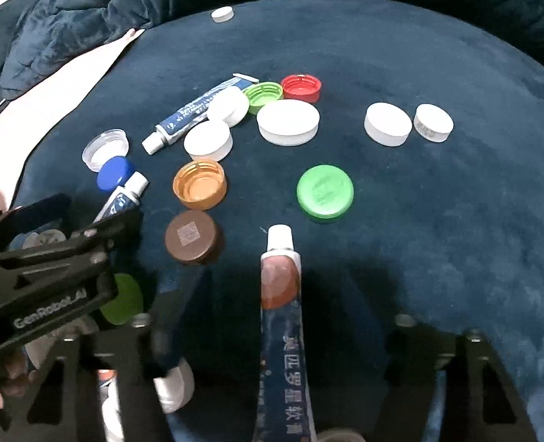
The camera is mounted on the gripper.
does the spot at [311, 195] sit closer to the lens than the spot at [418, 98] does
yes
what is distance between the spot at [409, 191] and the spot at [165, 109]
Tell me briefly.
Between the spot at [409, 191] and the spot at [165, 109], the distance is 20 cm.
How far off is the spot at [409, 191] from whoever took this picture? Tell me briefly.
Looking through the camera, the spot at [409, 191] is about 14 cm away.
